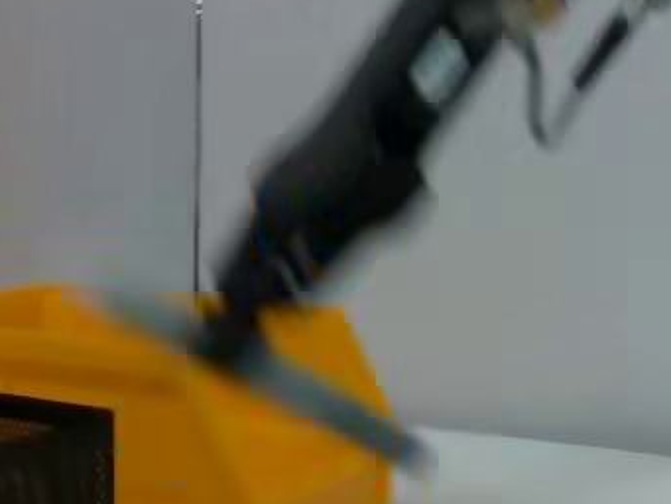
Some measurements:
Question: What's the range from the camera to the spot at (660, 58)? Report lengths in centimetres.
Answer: Approximately 80.6 centimetres.

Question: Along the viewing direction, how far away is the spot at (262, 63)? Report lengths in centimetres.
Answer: Approximately 90.6 centimetres.

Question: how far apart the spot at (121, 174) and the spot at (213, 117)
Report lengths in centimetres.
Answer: Estimated: 11.6 centimetres.

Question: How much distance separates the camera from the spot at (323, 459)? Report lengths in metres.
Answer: Around 0.575 metres.

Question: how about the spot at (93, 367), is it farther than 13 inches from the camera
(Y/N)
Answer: Y.

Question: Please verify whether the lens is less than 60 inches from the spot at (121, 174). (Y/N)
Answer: Y.

